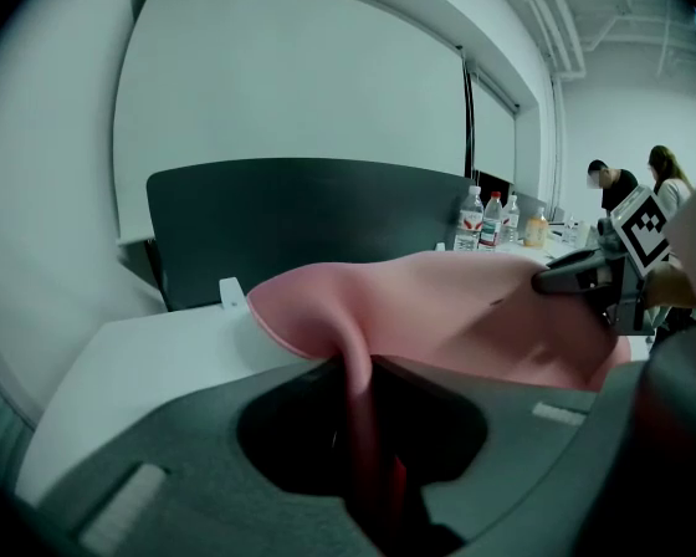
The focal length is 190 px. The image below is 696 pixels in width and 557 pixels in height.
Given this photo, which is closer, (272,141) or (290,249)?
(290,249)

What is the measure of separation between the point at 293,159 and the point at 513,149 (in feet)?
5.578

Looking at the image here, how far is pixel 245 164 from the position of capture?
0.249m

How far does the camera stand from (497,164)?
0.894 m

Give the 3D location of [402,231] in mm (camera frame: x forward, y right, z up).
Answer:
(433, 130, 112)

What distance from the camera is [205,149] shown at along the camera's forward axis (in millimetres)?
330

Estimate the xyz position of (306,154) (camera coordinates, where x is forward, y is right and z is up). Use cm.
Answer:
(43.8, -11.5, 32.9)

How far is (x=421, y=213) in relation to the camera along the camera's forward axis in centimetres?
43.3

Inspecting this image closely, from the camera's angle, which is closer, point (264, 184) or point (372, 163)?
point (264, 184)

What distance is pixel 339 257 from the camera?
39.3 cm

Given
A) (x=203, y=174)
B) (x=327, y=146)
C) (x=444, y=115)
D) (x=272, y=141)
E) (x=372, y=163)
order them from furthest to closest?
1. (x=444, y=115)
2. (x=327, y=146)
3. (x=272, y=141)
4. (x=372, y=163)
5. (x=203, y=174)

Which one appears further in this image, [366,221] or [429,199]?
[429,199]

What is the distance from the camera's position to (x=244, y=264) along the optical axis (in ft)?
1.038

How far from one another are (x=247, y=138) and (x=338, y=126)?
25.0 cm

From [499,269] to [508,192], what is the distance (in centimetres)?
151.3

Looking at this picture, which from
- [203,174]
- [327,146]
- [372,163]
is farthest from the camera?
[327,146]

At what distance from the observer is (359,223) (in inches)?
14.87

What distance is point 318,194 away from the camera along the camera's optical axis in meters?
0.319

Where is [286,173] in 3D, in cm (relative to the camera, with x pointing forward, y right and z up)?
(28.1, -10.5, 17.5)

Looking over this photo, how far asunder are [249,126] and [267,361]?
0.513 meters

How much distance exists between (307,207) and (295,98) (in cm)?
34.8

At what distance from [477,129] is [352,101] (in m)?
0.816

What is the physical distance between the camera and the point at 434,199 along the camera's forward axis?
0.433m
